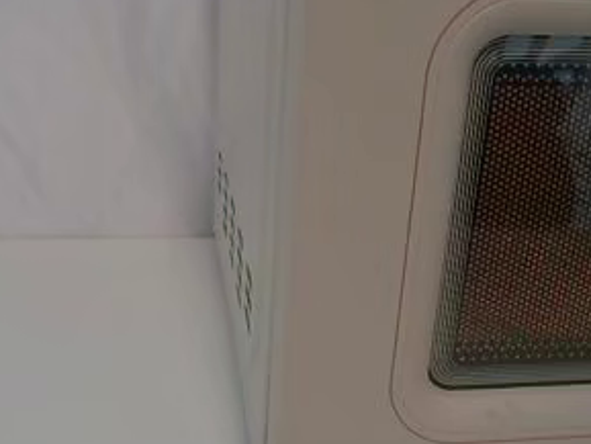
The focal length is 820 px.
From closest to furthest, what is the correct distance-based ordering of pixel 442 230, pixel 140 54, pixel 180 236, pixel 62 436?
pixel 442 230
pixel 62 436
pixel 140 54
pixel 180 236

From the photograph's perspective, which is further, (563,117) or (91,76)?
(91,76)

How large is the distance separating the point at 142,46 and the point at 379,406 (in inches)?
12.68

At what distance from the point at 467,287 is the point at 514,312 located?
0.070ft

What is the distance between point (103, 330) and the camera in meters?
0.468

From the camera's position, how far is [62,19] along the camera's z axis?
1.673ft

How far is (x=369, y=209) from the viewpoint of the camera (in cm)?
25.4

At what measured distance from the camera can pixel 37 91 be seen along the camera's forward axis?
1.726 ft

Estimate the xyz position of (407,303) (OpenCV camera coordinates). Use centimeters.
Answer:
(3.7, 2.7, 27.2)

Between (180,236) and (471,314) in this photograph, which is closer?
(471,314)

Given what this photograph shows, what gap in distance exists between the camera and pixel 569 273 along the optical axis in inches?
11.17

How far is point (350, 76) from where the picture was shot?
233 millimetres

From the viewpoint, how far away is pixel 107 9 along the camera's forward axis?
512 millimetres

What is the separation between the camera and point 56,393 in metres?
0.412

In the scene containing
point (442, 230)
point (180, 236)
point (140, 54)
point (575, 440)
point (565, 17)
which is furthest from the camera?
point (180, 236)

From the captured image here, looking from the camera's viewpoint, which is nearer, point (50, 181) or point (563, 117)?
point (563, 117)

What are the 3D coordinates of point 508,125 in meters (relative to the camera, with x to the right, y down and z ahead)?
(0.066, -0.030, 0.256)

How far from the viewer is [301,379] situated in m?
0.280

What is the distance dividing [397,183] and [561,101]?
57 mm

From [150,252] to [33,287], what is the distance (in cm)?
8.8

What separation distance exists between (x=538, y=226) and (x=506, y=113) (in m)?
0.043

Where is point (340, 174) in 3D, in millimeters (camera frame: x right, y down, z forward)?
(13, -14, 244)

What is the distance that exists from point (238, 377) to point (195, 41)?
225 mm
